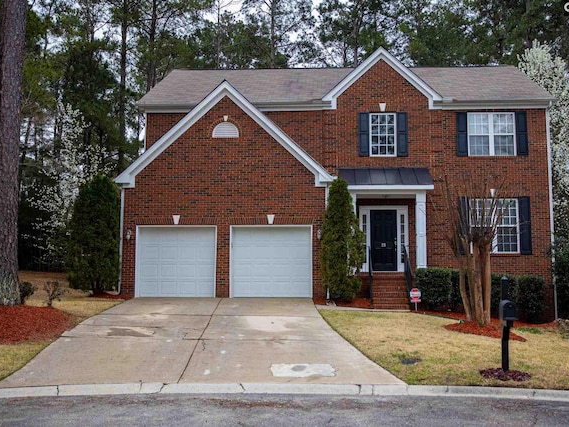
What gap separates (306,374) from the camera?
24.5 feet

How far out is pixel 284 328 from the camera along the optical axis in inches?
413

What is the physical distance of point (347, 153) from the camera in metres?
16.8

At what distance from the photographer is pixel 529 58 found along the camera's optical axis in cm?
2323

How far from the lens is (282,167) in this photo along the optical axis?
14916mm

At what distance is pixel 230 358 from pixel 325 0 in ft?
97.2

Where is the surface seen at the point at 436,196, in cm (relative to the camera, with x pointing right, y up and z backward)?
(472, 53, -1655)

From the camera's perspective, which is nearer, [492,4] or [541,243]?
[541,243]

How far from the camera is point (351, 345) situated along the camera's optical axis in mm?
9197

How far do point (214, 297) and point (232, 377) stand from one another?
24.3 ft

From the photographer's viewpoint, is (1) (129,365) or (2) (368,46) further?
(2) (368,46)

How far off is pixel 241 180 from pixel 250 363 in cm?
769

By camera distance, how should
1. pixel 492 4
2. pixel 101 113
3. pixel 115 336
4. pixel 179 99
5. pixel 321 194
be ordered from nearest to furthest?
1. pixel 115 336
2. pixel 321 194
3. pixel 179 99
4. pixel 101 113
5. pixel 492 4

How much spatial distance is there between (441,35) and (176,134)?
858 inches

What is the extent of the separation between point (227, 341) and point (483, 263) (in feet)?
18.0

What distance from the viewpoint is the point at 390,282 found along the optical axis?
49.5ft

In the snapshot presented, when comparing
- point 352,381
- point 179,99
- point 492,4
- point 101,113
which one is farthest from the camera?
point 492,4

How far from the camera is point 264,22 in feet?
109

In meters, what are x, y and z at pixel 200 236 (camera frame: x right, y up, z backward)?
(-2.38, -0.65, -14.94)

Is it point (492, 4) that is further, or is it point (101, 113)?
point (492, 4)

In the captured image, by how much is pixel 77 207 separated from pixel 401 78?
10528mm

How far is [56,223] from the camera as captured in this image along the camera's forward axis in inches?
863

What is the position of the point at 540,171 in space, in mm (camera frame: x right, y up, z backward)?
(7996, 1312, -16710)
